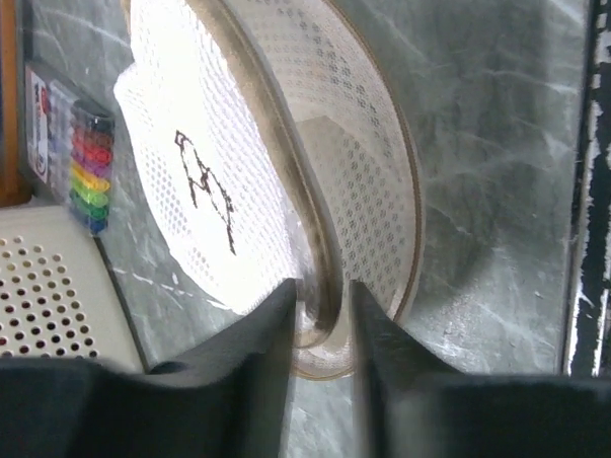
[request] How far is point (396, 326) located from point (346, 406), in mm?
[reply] Just about 154 mm.
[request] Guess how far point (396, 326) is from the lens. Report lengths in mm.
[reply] Close to 98 mm.
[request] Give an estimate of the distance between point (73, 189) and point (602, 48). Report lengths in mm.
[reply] About 380 mm.
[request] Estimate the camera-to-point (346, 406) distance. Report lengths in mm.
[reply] I'd say 233 mm.
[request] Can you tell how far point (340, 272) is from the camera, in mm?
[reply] Approximately 127 mm.
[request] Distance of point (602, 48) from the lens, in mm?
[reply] Its depth is about 127 mm.
